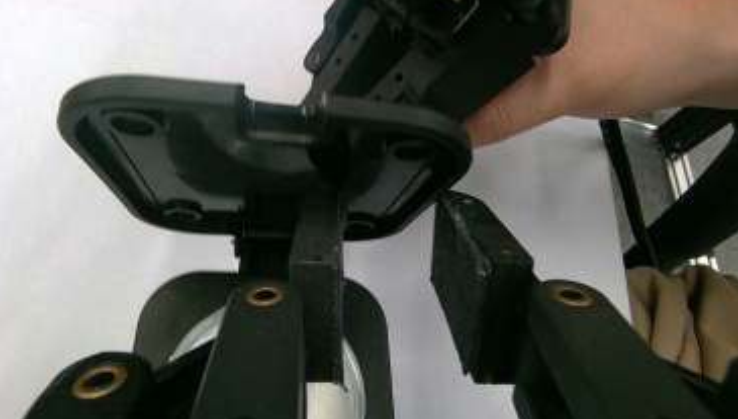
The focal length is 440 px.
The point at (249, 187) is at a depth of 10 cm.
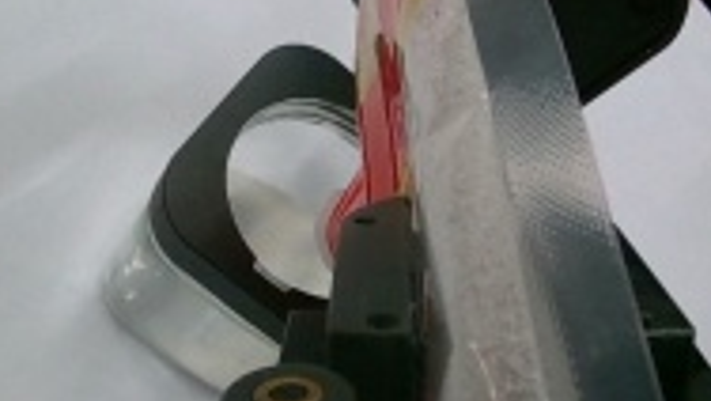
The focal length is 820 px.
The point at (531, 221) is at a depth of 8 cm.
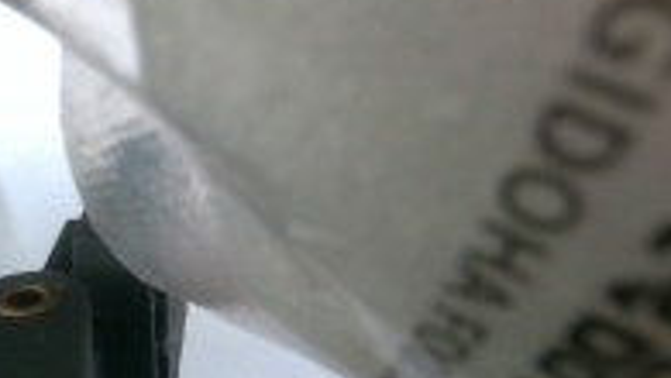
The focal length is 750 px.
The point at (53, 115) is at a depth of 30 cm.
